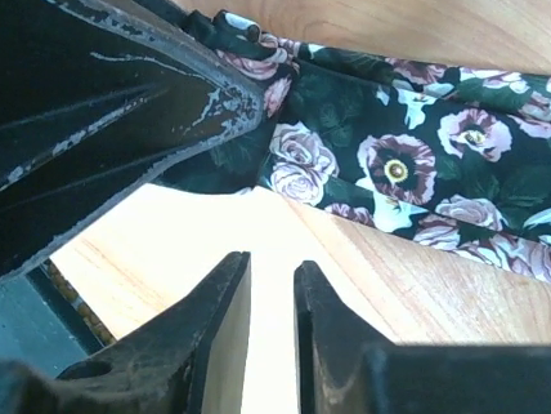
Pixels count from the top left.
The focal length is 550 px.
(1) What depth would a depth sensor at the camera report for the spot at column 286, row 227?
A. 14 inches B. 8 inches
Solution: B
(2) From where this photo was taken, how far away is the spot at column 352, row 36?
A. 29 inches B. 6 inches C. 18 inches D. 11 inches
Solution: B
(3) So how far away from us is the spot at column 545, row 293 in this picture?
A. 2 inches B. 6 inches C. 1 inch D. 4 inches
Solution: B
(4) Find the depth of the spot at column 102, row 78.
A. 8 inches B. 16 inches C. 4 inches
Solution: C
(5) Find the depth of the spot at column 247, row 196.
A. 8 inches B. 12 inches
Solution: A
